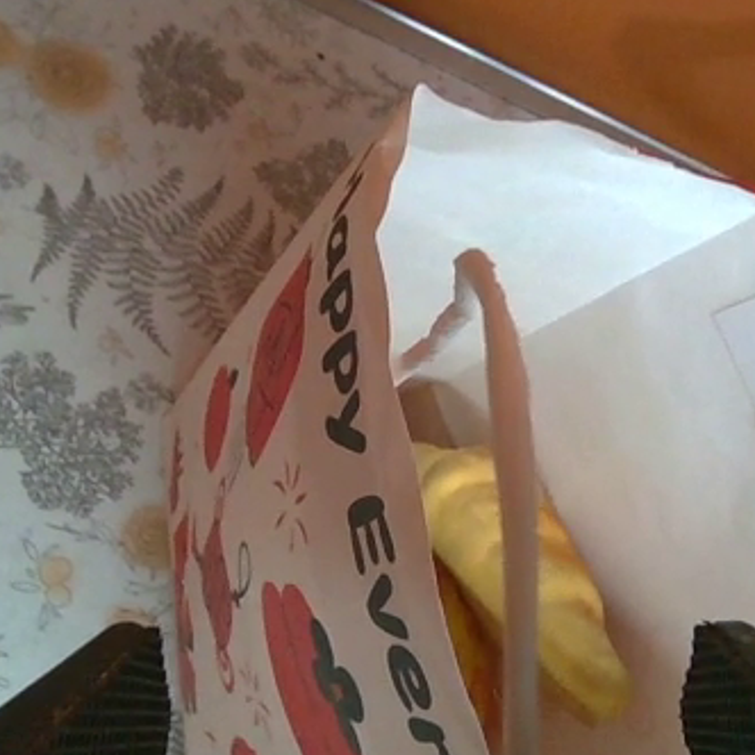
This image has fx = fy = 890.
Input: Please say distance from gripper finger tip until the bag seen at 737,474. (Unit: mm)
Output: Around 203 mm.
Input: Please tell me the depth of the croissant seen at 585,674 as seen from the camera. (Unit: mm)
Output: Around 285 mm.
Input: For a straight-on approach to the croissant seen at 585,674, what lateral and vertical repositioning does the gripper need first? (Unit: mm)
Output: 52 mm right, 145 mm down.
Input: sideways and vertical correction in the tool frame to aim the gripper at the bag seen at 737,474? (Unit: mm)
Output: 97 mm right, 81 mm down.
